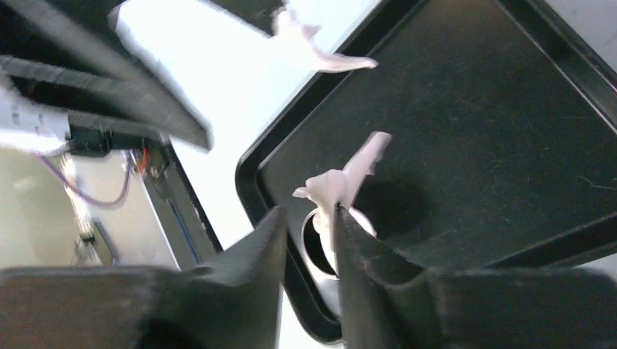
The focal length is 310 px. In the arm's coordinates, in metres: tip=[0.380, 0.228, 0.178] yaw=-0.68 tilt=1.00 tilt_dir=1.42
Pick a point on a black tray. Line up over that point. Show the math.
Black tray: pixel (487, 91)
Going straight down, the gripper lands at: (424, 184)
Error right in the picture ≈ 0.047 m
Error up in the picture ≈ 0.075 m
Picture right, in the arm's axes = (cos(yaw), sin(yaw)) = (cos(-0.68), sin(-0.68)) = (0.778, -0.629)
Picture up, in the arm's axes = (-sin(yaw), cos(yaw)) = (0.629, 0.778)
Move = error right · picture right + error up · picture up = 0.047 · (0.778, -0.629) + 0.075 · (0.629, 0.778) = (0.084, 0.029) m
New position = tip + move = (0.380, 0.228) + (0.084, 0.029) = (0.464, 0.257) m
Distance to move = √(0.084² + 0.029²) = 0.089 m
Lined up already (within 0.02 m)? 0.089 ≥ 0.02, so no
